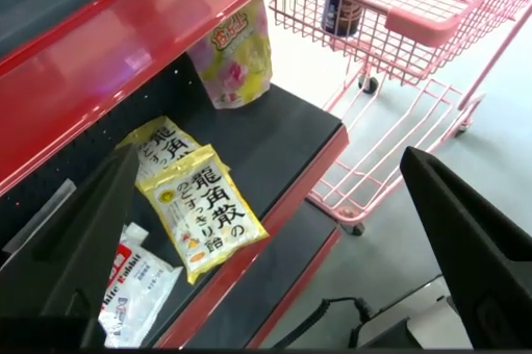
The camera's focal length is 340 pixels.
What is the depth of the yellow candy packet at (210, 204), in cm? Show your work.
Real span ≈ 12.1 cm
Endpoints: (168, 231), (236, 188)
Span in pixels = √((236 − 168)² + (231 − 188)²) = 80 px
Distance from the camera = focal length × real span ÷ span in pixels = 340 × 12.1 ÷ 80 = 51.4 cm
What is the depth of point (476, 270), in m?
0.090
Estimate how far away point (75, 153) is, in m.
0.564
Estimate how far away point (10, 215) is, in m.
0.526
